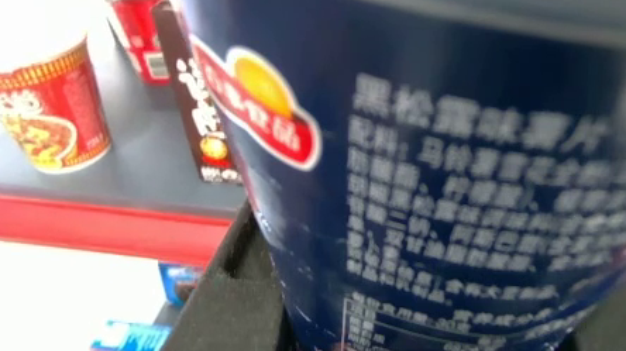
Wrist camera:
**Question:** Range to the spot at pixel <95, 245>? In metres, please.
**Answer:** Estimated at 0.390 m.

**Question:** How far back from the lens is the spot at pixel <117, 227>? In metres, please.
**Answer:** I'd say 0.382 m.

**Question:** Measure the straight-line distance from the spot at pixel <99, 243> to the spot at pixel <143, 65>. In metres, please.
**Answer:** 0.211 m or so.

**Question:** Give me the depth of the spot at pixel <79, 117>. In metres, please.
**Answer:** Roughly 0.393 m.

**Question:** please estimate depth for the spot at pixel <99, 243>
In metres, please.
**Answer:** It's about 0.389 m away.

**Question:** Which one is less deep in the scene, the spot at pixel <143, 65> or the spot at pixel <129, 175>?
**Answer:** The spot at pixel <129, 175> is nearer the lens.

